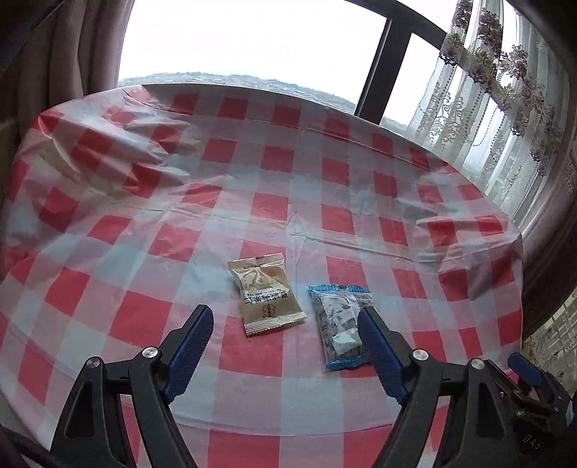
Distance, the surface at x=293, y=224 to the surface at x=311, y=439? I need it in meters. 0.28 m.
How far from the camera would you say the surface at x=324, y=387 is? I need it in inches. 7 in.
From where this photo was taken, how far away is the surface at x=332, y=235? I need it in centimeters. 33 cm.
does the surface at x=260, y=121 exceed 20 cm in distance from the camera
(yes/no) Yes.
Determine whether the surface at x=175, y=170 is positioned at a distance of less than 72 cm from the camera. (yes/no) Yes.
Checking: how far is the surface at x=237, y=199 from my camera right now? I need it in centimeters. 34 cm.
